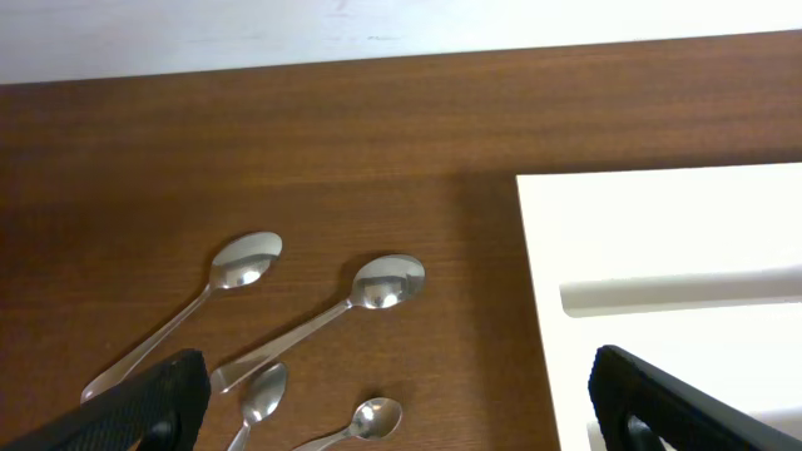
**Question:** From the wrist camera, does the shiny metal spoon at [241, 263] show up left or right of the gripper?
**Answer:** Left.

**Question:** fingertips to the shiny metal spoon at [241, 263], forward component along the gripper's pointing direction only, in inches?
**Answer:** 8.6 inches.

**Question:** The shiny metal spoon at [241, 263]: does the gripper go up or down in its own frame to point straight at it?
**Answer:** Down.

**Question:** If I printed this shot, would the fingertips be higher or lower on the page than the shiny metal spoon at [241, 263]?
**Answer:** Lower.

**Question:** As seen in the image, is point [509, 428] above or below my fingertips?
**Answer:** Below.

